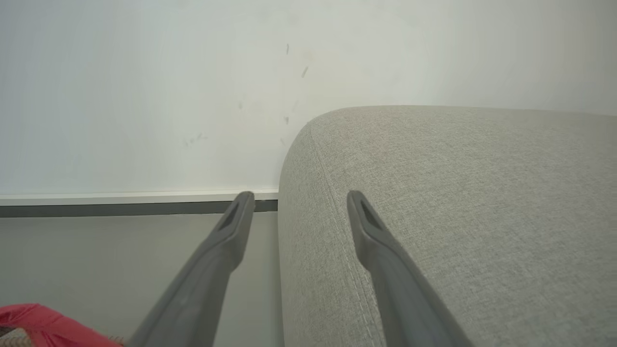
[request] Depth reading at the surface at (177,28)? (Unit: cm)
[reply] About 35.9 centimeters
[request] Next: the surface at (511,180) or the surface at (168,255), which is closer to the camera?
[reply] The surface at (511,180)
[request] Guess how far the surface at (474,331) is from the lens. (Unit: cm)
[reply] About 10.4 centimeters
[request] How far does the camera sit from the surface at (428,172)? (Unit: cm)
[reply] About 18.7 centimeters
[request] Tell me how far into the scene the surface at (503,285) sits, measured from the camera. (Unit: cm)
[reply] About 11.6 centimeters
[request] Distance from the surface at (428,172) to the surface at (495,320)? (Unit: cm)
[reply] About 11.3 centimeters
